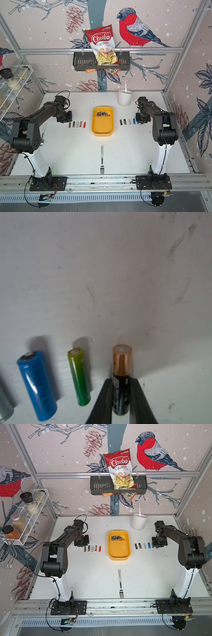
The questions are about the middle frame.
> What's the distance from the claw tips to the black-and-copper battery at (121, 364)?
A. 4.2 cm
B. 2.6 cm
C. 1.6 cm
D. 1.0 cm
B. 2.6 cm
